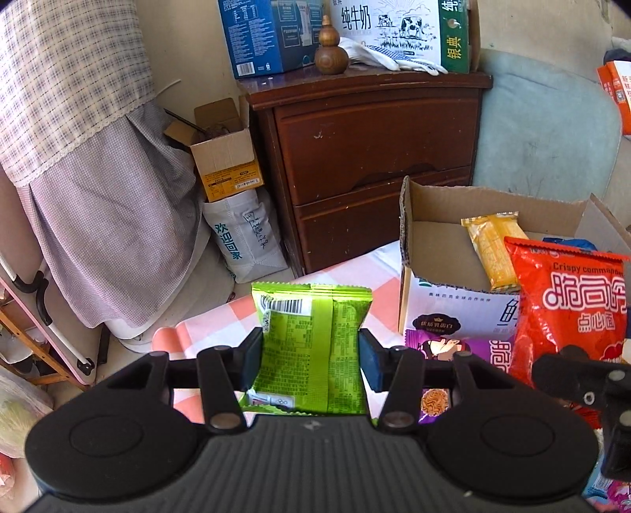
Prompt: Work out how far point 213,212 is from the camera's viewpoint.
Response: 61.6 centimetres

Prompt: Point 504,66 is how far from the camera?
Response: 37.8 centimetres

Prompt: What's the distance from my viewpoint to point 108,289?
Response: 45.0 centimetres

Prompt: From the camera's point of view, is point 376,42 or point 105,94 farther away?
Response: point 376,42

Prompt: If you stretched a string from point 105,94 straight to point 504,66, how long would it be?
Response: 71.9 centimetres

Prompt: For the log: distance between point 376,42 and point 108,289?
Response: 74.0 centimetres

